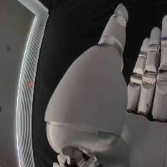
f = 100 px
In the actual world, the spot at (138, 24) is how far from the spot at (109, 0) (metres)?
around 0.406 m
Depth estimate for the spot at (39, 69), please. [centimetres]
around 150.2 cm
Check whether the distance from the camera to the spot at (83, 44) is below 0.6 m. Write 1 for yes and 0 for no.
0
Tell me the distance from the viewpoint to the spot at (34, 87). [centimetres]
around 152.6 cm
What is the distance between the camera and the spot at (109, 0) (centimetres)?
around 78.4 cm
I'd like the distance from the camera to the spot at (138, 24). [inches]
around 22.8 in
